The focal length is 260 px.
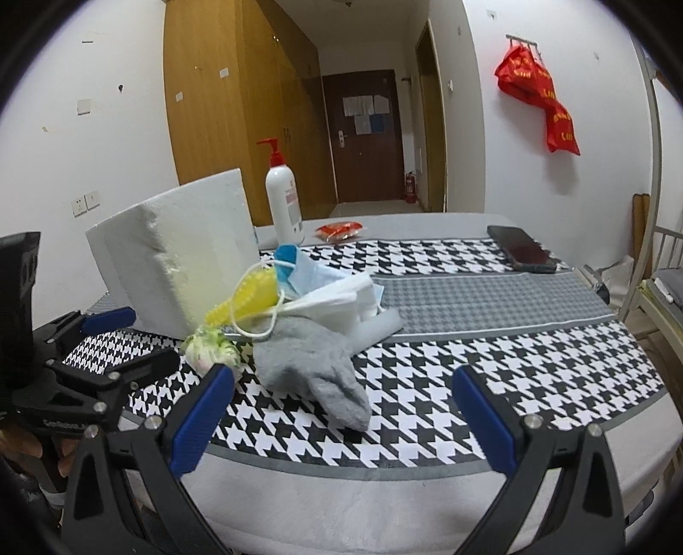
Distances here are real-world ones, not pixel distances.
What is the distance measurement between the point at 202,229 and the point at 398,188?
3844 mm

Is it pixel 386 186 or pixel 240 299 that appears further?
pixel 386 186

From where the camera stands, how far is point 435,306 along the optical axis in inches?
10.48

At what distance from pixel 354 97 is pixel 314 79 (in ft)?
2.293

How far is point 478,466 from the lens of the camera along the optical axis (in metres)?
0.119

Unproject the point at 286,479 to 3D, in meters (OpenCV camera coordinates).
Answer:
(-0.035, 0.119, 0.131)

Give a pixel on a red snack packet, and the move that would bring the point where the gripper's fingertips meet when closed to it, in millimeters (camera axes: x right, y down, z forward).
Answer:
(342,231), offset (-1, -138, 310)

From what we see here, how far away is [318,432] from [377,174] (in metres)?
3.920

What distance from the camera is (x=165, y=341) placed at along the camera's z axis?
26.5 cm

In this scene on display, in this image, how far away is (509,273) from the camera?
303 millimetres

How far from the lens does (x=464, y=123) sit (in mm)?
1216

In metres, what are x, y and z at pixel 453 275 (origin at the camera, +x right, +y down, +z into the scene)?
(0.143, -0.019, 0.314)

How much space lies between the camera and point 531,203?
1.097m

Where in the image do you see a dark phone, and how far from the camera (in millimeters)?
(521,248), 333 millimeters

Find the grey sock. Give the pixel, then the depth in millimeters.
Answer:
(312, 367), 158 millimeters

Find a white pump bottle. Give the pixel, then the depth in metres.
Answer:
(284, 201), 0.411 metres

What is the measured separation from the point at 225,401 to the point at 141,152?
1.691 meters

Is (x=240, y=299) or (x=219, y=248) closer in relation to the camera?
(x=240, y=299)

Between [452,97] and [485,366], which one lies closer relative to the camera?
[485,366]

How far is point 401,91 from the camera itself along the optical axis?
283.6 cm

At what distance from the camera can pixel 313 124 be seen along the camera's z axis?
2569 millimetres
